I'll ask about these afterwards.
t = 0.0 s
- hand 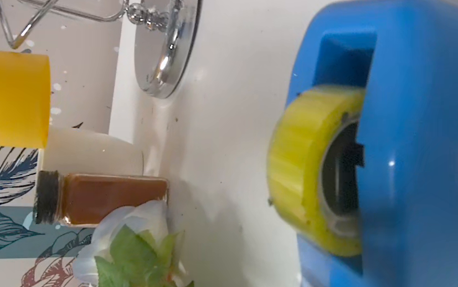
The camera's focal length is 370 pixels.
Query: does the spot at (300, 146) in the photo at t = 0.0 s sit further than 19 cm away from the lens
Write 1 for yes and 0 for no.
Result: 0
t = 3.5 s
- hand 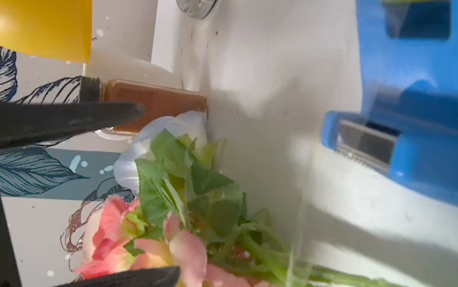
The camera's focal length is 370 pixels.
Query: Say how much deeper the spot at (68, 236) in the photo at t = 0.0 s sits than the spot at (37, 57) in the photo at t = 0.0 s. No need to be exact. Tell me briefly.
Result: About 35 cm.
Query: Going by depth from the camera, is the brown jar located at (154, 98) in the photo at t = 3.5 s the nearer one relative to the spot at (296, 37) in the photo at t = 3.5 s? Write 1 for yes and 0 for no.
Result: 0
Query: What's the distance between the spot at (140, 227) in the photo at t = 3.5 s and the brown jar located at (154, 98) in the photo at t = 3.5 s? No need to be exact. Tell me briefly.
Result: Just about 11 cm.
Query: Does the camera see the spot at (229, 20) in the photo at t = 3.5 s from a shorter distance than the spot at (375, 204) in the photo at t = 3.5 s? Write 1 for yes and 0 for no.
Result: 0
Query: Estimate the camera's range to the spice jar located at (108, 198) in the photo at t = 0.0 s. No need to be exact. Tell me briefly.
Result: Roughly 34 cm from the viewpoint.
